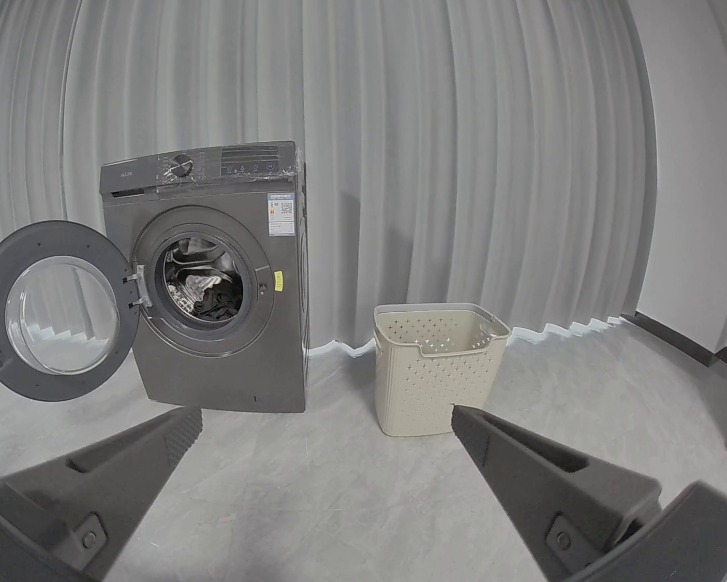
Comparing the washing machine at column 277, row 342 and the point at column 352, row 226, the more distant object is the point at column 352, row 226.
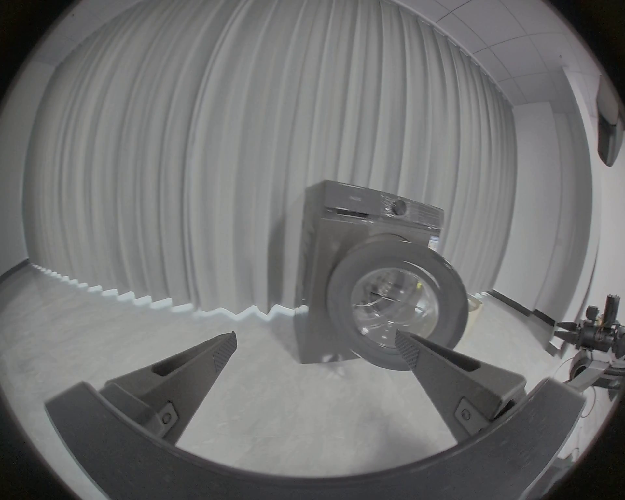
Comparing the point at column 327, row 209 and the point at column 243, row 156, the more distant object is the point at column 243, row 156.
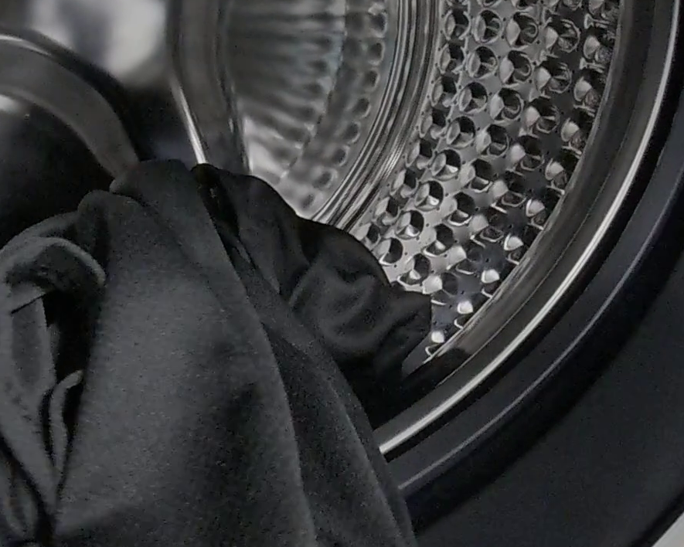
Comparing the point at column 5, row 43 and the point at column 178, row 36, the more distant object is the point at column 178, row 36.
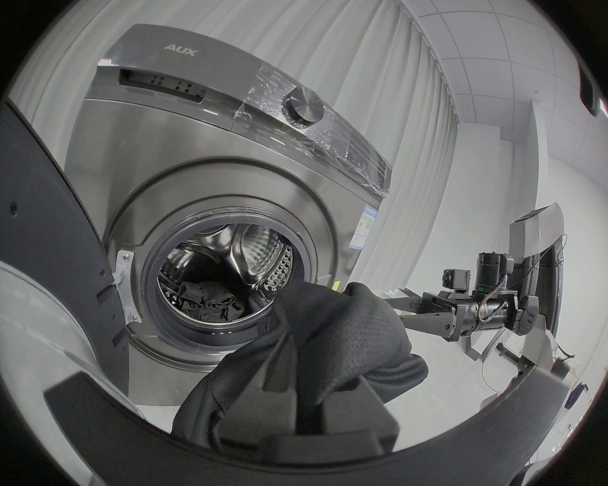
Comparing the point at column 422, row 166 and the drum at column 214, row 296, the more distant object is the point at column 422, row 166.
